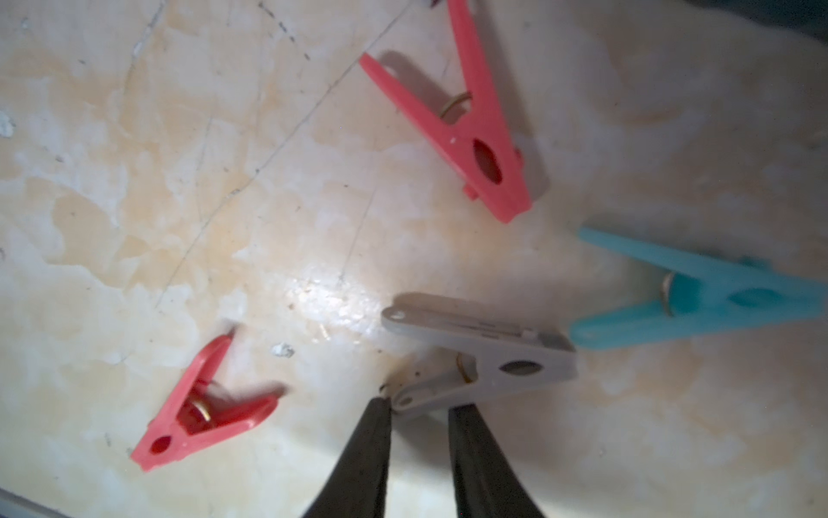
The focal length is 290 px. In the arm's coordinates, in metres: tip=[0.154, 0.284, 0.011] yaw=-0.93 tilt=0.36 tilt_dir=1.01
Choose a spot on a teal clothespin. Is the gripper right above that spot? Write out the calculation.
Teal clothespin: pixel (716, 304)
Where the gripper would land: (418, 420)
Gap right in the picture ≈ 0.077 m
Gap up in the picture ≈ 0.041 m
Picture right, in the arm's axes = (cos(yaw), sin(yaw)) = (cos(-0.93), sin(-0.93)) = (0.598, -0.802)
Picture up, in the arm's axes = (-sin(yaw), cos(yaw)) = (0.802, 0.598)
Move = gap right × picture right + gap up × picture up = 0.077 × (0.598, -0.802) + 0.041 × (0.802, 0.598) = (0.079, -0.037) m
Target = tip + move = (0.154, 0.284) + (0.079, -0.037) = (0.233, 0.247) m
Distance to move = √(0.079² + (-0.037)²) = 0.087 m
Lined up (within 0.02 m)? 0.087 ≥ 0.02, so no
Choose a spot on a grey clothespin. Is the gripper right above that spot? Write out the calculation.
Grey clothespin: pixel (514, 364)
Where the gripper would land: (418, 420)
Gap right in the picture ≈ 0.029 m
Gap up in the picture ≈ 0.022 m
Picture right, in the arm's axes = (cos(yaw), sin(yaw)) = (cos(-0.93), sin(-0.93)) = (0.598, -0.802)
Picture up, in the arm's axes = (-sin(yaw), cos(yaw)) = (0.802, 0.598)
Move = gap right × picture right + gap up × picture up = 0.029 × (0.598, -0.802) + 0.022 × (0.802, 0.598) = (0.035, -0.010) m
Target = tip + move = (0.154, 0.284) + (0.035, -0.010) = (0.189, 0.274) m
Distance to move = √(0.035² + (-0.010)²) = 0.036 m
Lined up (within 0.02 m)? 0.036 ≥ 0.02, so no
